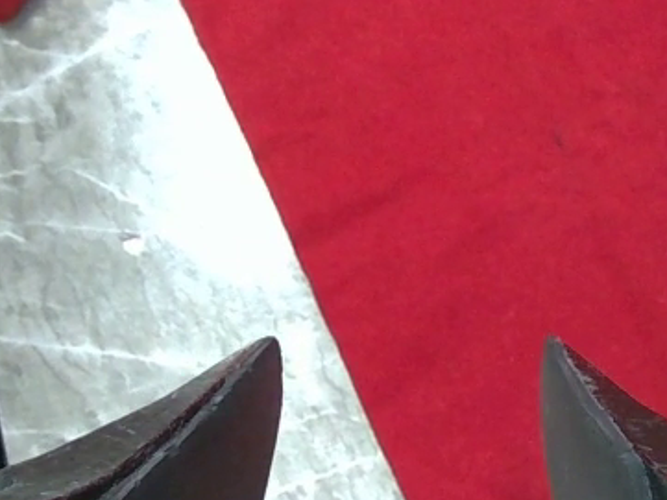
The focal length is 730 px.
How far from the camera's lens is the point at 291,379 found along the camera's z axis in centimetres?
29.7

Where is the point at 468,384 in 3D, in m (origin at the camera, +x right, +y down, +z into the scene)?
(0.053, 0.053, 0.281)

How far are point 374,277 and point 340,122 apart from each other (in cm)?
6.7

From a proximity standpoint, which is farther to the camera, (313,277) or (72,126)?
(72,126)

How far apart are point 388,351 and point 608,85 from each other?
14.0 cm

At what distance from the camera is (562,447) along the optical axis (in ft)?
0.38

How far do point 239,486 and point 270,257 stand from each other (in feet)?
0.62

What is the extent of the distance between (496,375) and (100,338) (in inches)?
6.47

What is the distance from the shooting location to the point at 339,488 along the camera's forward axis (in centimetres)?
28.7

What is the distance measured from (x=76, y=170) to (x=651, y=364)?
0.828 ft

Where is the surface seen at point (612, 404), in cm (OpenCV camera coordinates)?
(4.1, 2.3, 10.2)

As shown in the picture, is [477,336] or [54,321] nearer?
[477,336]

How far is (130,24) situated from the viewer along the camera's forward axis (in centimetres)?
33.4

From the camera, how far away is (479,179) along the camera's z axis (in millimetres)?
291

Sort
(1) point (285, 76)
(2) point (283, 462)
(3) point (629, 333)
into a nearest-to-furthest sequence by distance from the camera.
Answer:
(3) point (629, 333)
(2) point (283, 462)
(1) point (285, 76)

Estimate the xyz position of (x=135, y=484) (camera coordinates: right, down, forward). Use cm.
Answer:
(-2.2, 2.6, 8.3)

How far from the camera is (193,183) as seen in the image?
1.042ft

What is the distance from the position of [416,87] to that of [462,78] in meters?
0.02

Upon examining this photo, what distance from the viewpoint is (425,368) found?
0.29 meters

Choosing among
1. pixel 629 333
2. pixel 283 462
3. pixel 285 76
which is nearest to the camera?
pixel 629 333

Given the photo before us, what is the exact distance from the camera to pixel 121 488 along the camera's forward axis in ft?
0.27

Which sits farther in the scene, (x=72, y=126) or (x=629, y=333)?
(x=72, y=126)

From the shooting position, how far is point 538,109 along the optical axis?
29.0 cm
